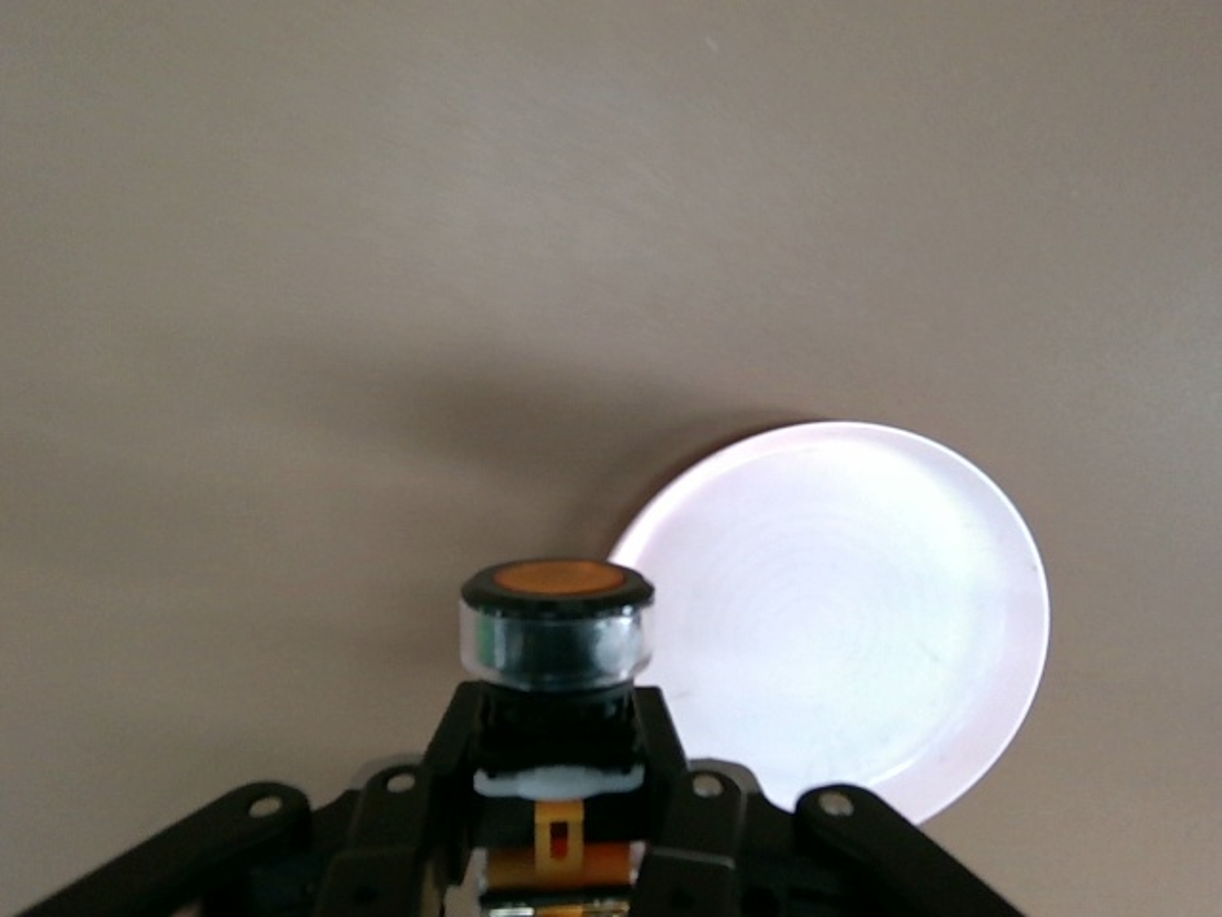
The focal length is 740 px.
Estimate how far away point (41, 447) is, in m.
0.28
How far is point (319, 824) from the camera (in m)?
0.11
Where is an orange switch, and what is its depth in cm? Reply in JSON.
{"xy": [558, 633], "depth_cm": 12.7}
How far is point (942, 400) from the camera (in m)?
0.29
